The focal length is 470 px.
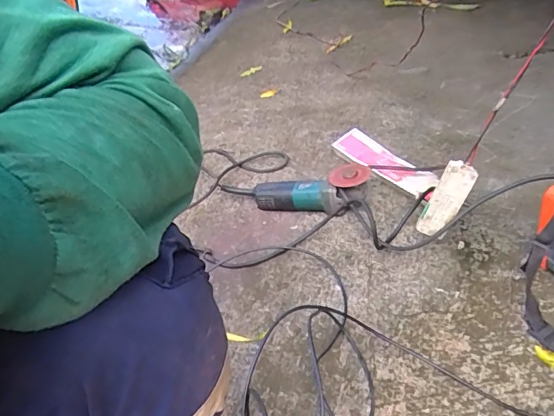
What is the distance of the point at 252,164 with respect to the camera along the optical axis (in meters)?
1.26

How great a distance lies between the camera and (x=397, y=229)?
929mm

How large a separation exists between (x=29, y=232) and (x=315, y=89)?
149.3 centimetres

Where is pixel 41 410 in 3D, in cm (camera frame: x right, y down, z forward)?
(-10.6, 9.1, 22.1)

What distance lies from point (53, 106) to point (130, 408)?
0.15m

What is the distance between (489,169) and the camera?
1.04 m

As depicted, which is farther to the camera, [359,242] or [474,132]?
[474,132]

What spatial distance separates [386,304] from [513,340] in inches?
7.88

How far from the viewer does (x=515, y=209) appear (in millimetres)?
924

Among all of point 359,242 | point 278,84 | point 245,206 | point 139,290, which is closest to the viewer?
point 139,290

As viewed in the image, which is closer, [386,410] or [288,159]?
[386,410]

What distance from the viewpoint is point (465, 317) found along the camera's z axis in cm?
74.2

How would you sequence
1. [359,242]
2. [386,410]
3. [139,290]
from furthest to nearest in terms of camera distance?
[359,242]
[386,410]
[139,290]

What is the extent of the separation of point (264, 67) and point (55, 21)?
1735 mm

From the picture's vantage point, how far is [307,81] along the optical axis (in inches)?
65.19

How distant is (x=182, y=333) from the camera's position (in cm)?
24.2

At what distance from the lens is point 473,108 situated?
4.250 ft

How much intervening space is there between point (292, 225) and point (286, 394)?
39.9 cm

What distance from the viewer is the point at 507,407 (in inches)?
24.57

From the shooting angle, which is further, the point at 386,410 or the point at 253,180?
the point at 253,180

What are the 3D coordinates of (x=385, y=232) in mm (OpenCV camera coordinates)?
(218, 49, 934)

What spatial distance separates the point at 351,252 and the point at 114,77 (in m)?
0.72

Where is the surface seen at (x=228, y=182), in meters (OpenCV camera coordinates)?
(-0.121, -0.065, 1.193)
